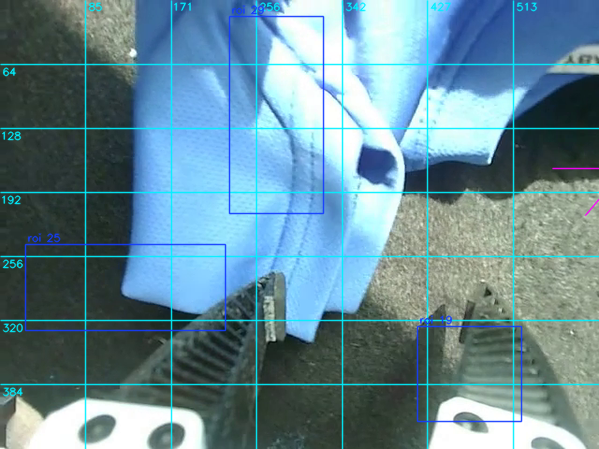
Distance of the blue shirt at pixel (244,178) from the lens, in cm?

15 centimetres

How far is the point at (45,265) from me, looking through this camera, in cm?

18 centimetres

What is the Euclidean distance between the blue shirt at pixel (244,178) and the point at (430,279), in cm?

8 centimetres

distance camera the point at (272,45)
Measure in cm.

14 centimetres

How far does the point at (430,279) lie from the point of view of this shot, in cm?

16 centimetres

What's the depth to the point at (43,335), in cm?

18 centimetres

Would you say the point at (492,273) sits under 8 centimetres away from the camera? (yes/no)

no

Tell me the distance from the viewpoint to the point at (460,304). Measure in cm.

16 centimetres

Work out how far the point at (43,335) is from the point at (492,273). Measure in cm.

19 centimetres

